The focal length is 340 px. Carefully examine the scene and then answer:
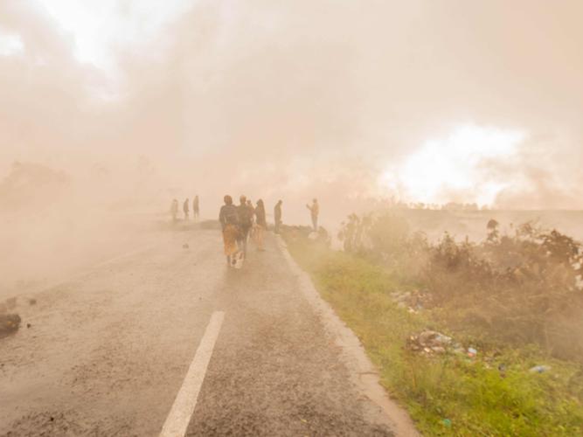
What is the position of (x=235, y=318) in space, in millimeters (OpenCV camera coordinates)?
(-960, 1665, 5605)

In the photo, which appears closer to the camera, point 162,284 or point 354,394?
point 354,394

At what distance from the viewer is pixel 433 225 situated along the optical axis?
28.4 meters

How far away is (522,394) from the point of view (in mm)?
3731

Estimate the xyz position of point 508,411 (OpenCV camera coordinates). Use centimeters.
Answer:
(201, 182, 353)

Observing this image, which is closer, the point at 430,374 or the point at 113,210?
the point at 430,374

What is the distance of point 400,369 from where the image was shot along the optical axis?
417cm

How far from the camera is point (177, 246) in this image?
1428 centimetres

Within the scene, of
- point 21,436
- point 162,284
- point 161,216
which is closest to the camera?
point 21,436

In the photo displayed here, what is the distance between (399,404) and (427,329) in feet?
8.50

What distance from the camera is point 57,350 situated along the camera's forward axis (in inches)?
163

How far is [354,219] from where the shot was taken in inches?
567

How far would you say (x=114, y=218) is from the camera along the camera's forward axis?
3297cm

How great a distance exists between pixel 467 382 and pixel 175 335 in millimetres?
3621

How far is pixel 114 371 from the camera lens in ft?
11.8

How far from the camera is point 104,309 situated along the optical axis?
18.9 feet

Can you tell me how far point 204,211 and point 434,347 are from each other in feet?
160

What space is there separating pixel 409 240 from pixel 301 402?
9082mm

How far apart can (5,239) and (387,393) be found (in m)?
19.0

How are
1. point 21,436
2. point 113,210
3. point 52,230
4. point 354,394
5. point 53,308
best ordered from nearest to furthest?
point 21,436 < point 354,394 < point 53,308 < point 52,230 < point 113,210

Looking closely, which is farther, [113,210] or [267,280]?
[113,210]

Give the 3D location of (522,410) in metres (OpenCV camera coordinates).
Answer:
(2.14, 1.81, 3.54)

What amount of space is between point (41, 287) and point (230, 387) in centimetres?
639
